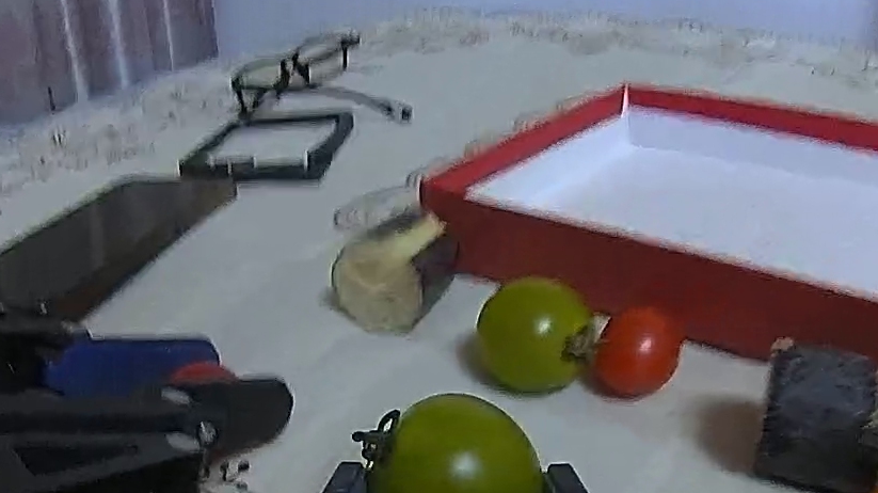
Operator: Suppose the planner mirrors the frame horizontally. Which side, left or right, holds the small red tomato seen at (637, 353)?
A: left
B: right
Robot: A: left
Operator: Would pulling the small red tomato seen at (637, 353) to the left bring it closer to the centre of the photo?
A: yes
B: no
Robot: A: yes
